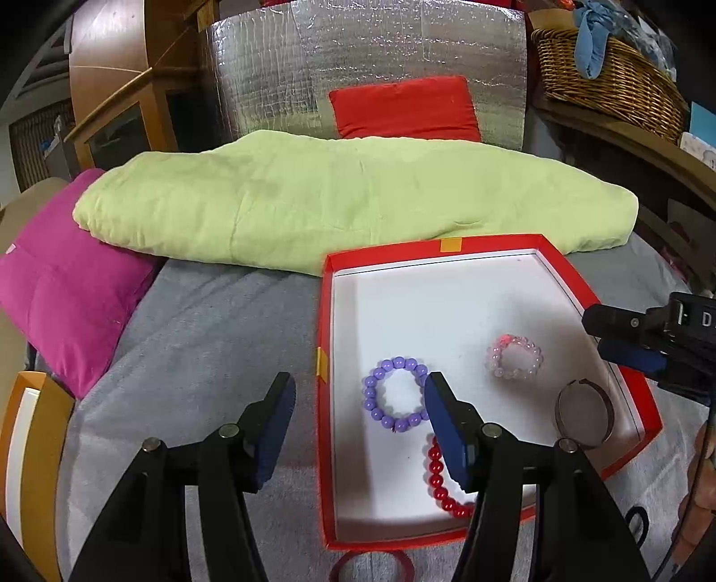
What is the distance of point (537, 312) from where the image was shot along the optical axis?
22.7cm

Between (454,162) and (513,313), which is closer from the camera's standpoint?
(513,313)

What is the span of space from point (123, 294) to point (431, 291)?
0.400m

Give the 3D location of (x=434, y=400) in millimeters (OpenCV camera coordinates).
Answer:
(31, 37, 103)

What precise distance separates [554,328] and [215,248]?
1.168ft

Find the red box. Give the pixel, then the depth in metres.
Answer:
(492,244), 0.282 metres

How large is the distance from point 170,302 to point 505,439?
36.8 cm

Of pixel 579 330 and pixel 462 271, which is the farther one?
pixel 462 271

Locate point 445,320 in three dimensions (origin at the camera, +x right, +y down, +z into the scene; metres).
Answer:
(0.078, 0.012, 0.236)

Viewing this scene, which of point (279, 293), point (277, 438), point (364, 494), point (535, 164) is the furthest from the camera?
point (535, 164)

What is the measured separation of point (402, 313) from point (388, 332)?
0.085 feet

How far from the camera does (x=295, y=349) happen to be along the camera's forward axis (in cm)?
23.8

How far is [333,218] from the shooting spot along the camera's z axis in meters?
0.275

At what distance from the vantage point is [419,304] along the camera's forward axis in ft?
0.834

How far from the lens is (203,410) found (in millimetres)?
196

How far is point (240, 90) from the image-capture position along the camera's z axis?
586mm

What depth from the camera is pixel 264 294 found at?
0.293 meters

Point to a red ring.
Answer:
(372, 565)

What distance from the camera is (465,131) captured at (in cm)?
60.0
